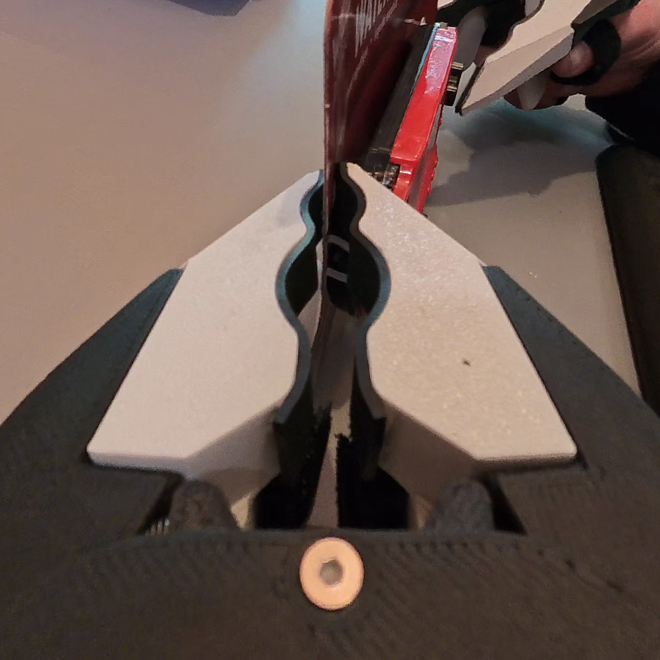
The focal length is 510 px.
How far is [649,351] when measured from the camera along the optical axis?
0.244 metres

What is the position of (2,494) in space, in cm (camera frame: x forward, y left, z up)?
(6.6, 3.8, -1.8)

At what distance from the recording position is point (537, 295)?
256 millimetres

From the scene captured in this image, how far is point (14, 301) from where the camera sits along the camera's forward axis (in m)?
0.187

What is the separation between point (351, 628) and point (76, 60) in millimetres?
305

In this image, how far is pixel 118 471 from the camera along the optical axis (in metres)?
0.068

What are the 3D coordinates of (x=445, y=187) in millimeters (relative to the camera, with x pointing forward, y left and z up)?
(281, -68, 85)

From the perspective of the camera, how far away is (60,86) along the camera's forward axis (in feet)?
0.800

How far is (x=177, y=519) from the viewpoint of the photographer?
6.3 cm

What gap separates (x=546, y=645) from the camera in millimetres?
51

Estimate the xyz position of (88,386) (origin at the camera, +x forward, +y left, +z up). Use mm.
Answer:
(76, 34, -7)

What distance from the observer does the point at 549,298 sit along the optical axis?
0.257m

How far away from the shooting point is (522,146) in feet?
1.064
